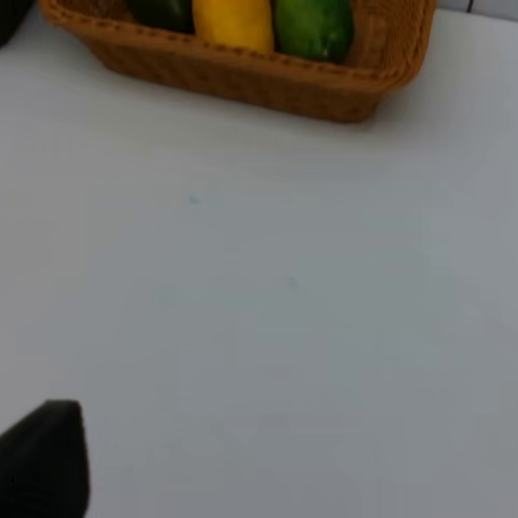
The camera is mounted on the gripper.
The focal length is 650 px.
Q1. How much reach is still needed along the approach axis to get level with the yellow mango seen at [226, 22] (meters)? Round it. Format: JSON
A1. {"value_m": 0.43}

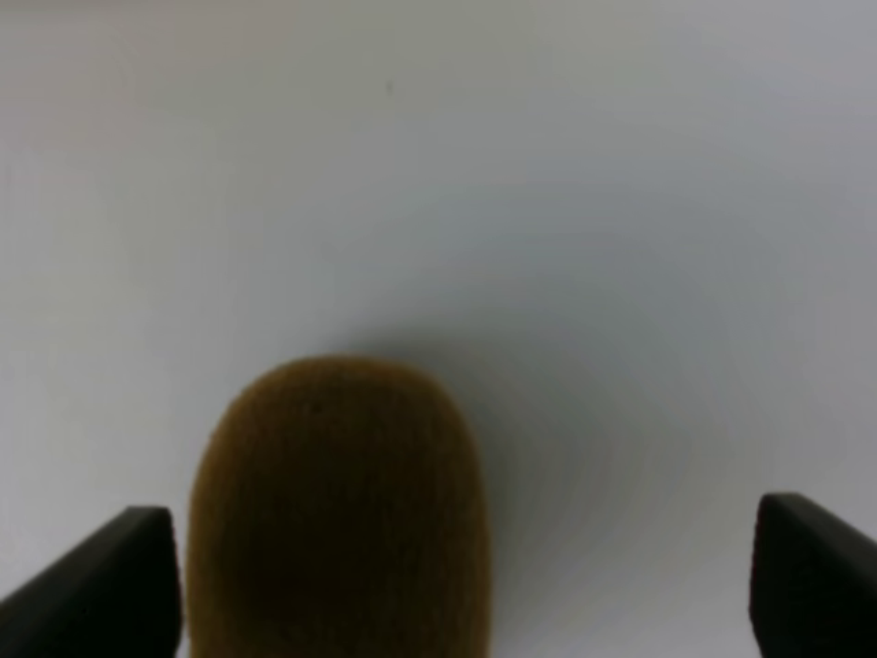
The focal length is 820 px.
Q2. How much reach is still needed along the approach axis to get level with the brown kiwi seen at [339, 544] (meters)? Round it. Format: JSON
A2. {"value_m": 0.01}

